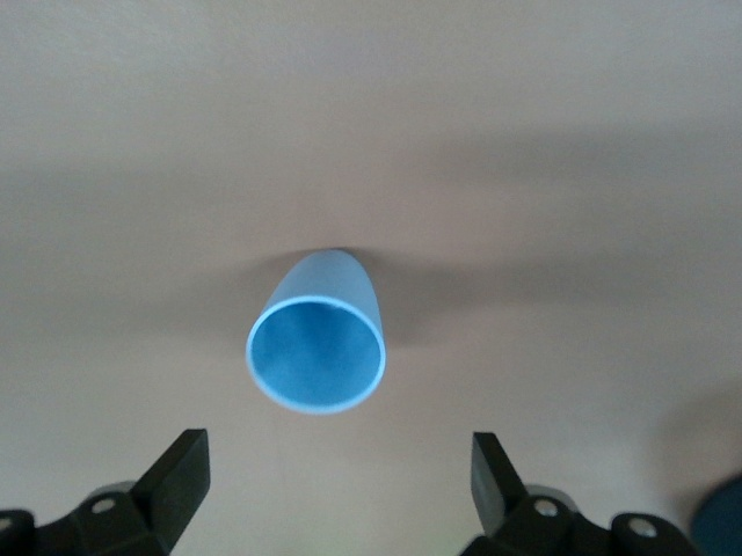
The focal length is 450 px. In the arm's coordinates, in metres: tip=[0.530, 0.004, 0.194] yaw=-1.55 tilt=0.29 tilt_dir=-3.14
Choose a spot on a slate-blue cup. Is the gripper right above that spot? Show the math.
Slate-blue cup: at (315, 353)
Where the gripper would land: (355, 287)
Offset right in the image ≈ -0.029 m
Offset up in the image ≈ -0.050 m
Image right, in the arm's axes = (cos(yaw), sin(yaw)) = (cos(-1.55), sin(-1.55)) = (0.021, -1.000)
Image up, in the arm's axes = (-sin(yaw), cos(yaw)) = (1.000, 0.021)
Move = offset right × image right + offset up × image up = -0.029 × (0.021, -1.000) + (-0.050) × (1.000, 0.021) = (-0.051, 0.028) m
Target = tip + move = (0.530, 0.004) + (-0.051, 0.028) = (0.479, 0.032) m
Distance to move = √((-0.051)² + 0.028²) = 0.058 m
Lined up (within 0.02 m)? 0.058 ≥ 0.02, so no
